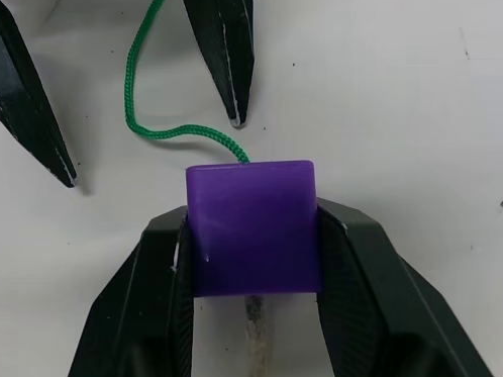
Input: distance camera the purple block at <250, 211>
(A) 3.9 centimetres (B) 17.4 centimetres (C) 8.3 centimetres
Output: (C) 8.3 centimetres
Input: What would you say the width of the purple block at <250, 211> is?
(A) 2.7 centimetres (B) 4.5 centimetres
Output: (A) 2.7 centimetres
